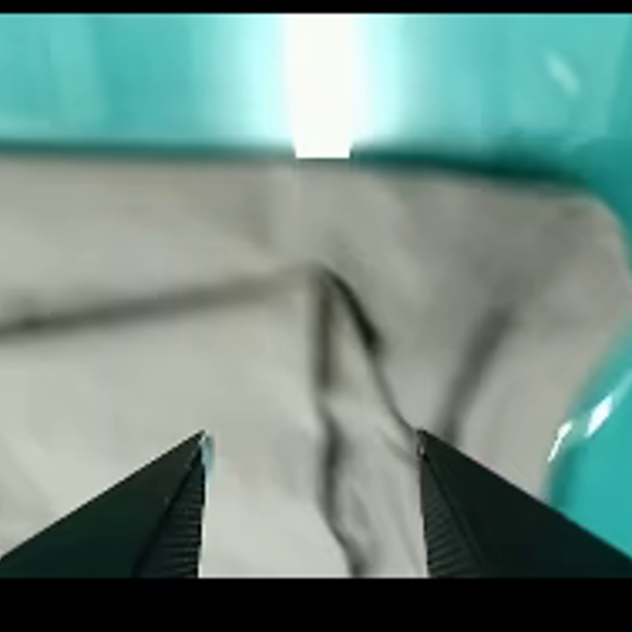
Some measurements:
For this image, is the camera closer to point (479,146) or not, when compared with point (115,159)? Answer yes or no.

Yes

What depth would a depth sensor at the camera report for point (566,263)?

24.3cm from the camera.

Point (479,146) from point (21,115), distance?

roughly 17.3cm

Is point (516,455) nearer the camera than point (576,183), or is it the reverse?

Point (576,183).

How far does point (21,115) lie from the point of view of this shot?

29.3cm or so.

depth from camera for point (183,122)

Around 27.1cm.

